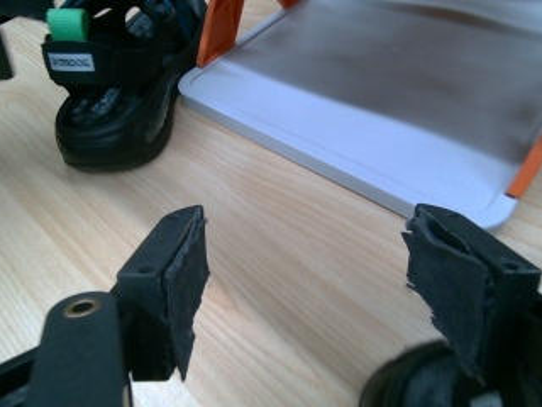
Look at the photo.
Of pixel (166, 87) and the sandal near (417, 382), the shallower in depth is the sandal near (417, 382).
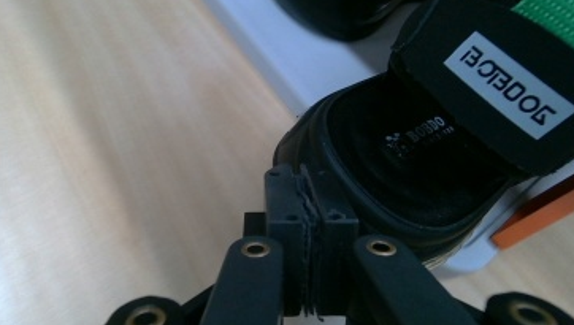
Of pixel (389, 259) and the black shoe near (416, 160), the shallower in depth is pixel (389, 259).
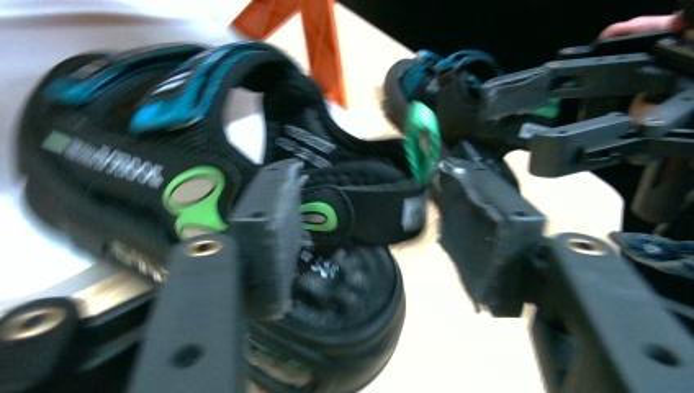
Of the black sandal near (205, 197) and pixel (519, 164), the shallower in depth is the black sandal near (205, 197).
